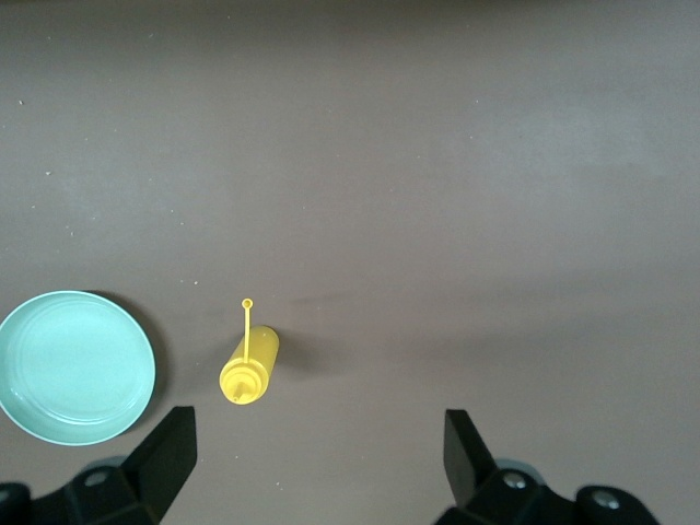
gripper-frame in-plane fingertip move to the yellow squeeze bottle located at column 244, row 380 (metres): 0.091 to the left; 0.079 down
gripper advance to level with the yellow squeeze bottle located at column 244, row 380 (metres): 0.235
